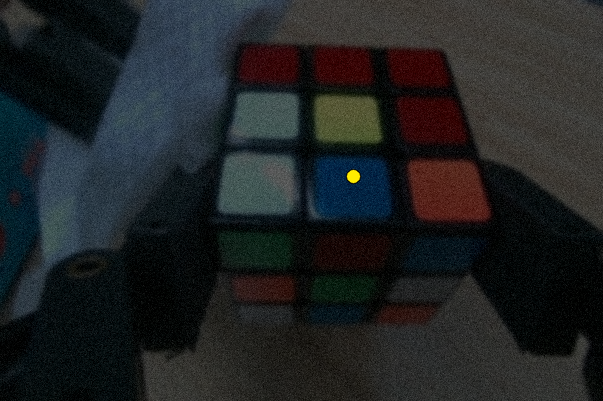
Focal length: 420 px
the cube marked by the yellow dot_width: 4.9cm
